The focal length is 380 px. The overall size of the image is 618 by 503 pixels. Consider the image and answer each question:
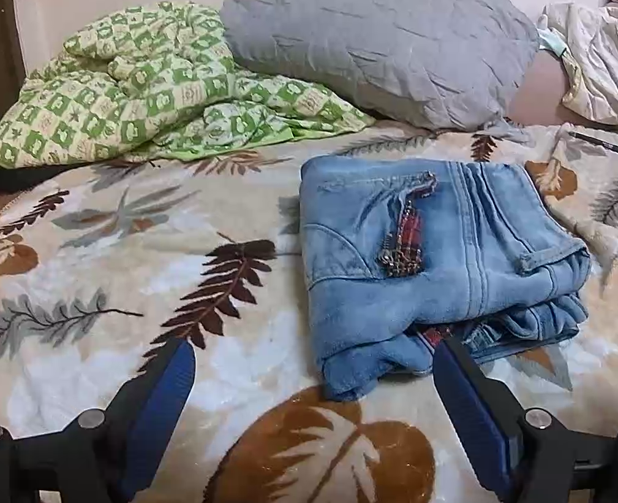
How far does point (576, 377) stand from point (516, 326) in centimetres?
6.9

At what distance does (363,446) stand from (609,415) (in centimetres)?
17.0

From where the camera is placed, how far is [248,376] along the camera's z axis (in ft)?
0.758

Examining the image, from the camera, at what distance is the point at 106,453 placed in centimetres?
6.6

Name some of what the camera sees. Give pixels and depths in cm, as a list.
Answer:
- grey pillow (375,29): 54.0 cm
- leaf-print blanket (79,288): 29.1 cm
- green checked quilt (141,92): 53.4 cm

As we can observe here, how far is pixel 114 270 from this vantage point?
0.309 metres

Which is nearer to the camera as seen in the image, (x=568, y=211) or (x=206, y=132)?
(x=568, y=211)

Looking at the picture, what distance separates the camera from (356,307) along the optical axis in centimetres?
20.9

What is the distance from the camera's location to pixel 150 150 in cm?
55.2

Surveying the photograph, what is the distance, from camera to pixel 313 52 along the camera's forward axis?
1.842 ft

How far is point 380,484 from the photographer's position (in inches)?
6.67

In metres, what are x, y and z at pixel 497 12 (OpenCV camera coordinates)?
(0.355, -0.447, 0.537)

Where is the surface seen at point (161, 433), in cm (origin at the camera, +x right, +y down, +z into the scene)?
(-3.8, 4.7, 8.4)

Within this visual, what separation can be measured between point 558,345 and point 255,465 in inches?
8.77

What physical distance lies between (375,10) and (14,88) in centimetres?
108.9

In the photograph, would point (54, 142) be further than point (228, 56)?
No

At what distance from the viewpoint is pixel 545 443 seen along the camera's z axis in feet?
0.206

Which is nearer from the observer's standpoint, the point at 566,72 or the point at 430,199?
the point at 430,199
